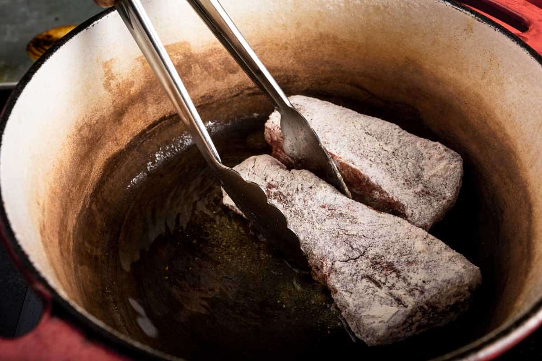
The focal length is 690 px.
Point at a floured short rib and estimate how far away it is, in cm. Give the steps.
Position in the image: (366, 257)
Edge pixels: (241, 164), (451, 320)
Apparent span = √((451 - 241)² + (320 - 164)²) = 262 px
Physical span ≈ 14.0 cm
Depth = focal length × physical span / apparent span = 690 × 14.0 / 262 = 36.9 cm
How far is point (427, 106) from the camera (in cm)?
43.5
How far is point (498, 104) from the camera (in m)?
0.39
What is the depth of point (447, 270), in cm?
35.9
